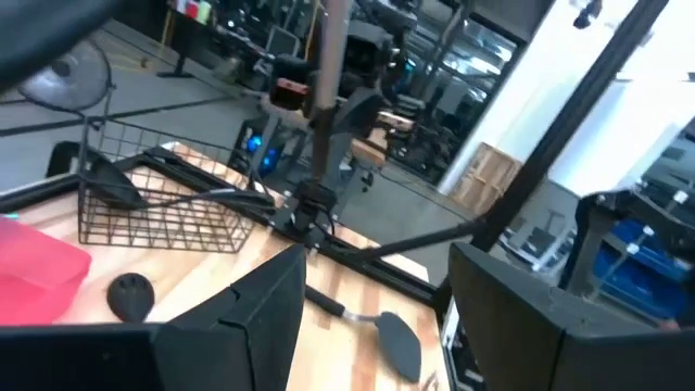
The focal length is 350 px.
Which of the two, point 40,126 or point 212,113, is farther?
point 212,113

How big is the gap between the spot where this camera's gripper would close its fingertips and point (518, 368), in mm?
47

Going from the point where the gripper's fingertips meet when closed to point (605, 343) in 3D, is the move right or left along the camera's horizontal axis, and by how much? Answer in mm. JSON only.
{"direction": "right", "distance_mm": 28}

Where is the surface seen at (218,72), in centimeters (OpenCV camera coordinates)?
(-182.3, -176.7, 487.6)

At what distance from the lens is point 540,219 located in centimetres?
298.1

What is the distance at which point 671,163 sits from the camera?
13.580ft

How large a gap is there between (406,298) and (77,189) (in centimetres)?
67.7

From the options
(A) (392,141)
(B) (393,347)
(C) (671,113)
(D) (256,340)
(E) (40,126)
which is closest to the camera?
(D) (256,340)

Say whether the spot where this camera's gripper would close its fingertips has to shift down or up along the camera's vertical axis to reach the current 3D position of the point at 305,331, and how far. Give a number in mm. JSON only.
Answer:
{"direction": "down", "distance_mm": 197}

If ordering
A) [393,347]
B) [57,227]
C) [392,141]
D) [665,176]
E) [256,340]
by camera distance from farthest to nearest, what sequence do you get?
[665,176]
[393,347]
[57,227]
[392,141]
[256,340]

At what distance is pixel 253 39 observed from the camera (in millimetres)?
4428

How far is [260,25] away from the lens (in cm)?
443.0

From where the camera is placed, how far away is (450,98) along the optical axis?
4.930 metres

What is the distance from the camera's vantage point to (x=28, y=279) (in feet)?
1.393

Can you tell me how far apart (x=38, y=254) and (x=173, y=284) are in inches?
6.53

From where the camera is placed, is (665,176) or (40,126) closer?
(40,126)

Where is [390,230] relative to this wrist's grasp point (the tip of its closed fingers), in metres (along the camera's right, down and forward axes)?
(0.388, 0.291, 3.344)

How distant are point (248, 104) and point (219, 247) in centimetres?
454.6

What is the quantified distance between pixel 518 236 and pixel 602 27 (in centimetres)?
309.9

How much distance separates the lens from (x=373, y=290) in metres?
0.769

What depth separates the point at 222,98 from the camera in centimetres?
455.7

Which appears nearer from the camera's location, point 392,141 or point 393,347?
point 392,141

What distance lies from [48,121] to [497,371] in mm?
3063

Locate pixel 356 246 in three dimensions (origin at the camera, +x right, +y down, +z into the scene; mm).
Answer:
(17, 117, 884)

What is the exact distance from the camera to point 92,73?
95.06 inches

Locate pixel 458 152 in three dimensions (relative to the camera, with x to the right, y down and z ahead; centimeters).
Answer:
(156.3, -66.7, 504.0)

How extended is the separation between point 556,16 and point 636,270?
316.9cm
